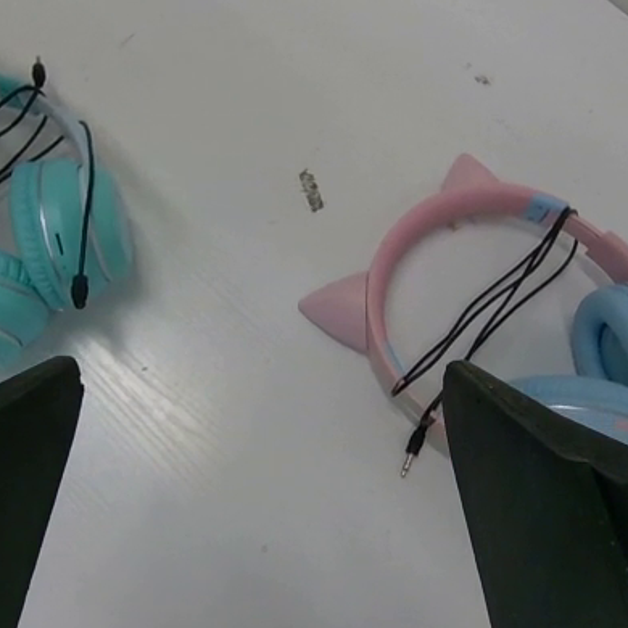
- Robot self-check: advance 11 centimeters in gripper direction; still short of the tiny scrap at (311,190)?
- Yes
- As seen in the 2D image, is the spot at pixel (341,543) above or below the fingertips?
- Below
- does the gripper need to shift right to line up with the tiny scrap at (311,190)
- Yes
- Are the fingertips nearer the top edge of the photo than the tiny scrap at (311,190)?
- No
